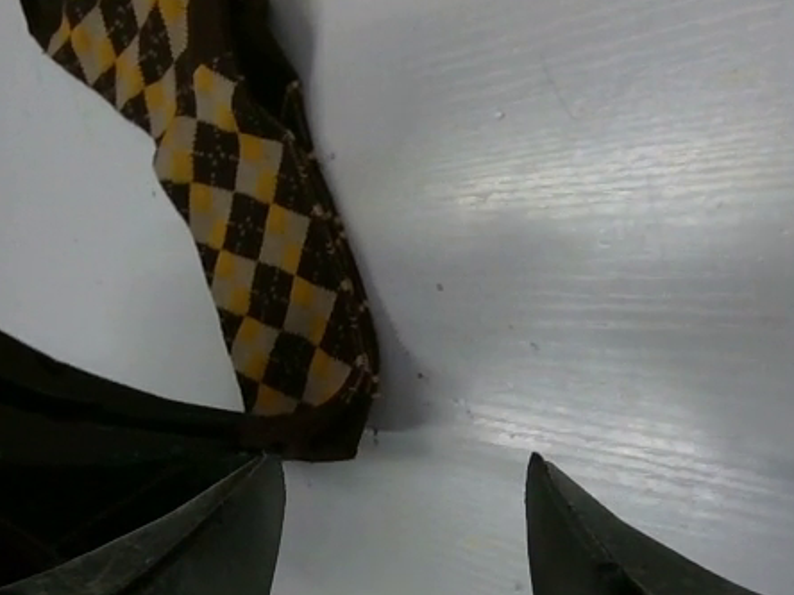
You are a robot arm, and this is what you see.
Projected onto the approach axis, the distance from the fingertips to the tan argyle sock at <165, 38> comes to 21 cm.
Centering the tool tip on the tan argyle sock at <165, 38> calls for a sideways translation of 10 cm to the left.
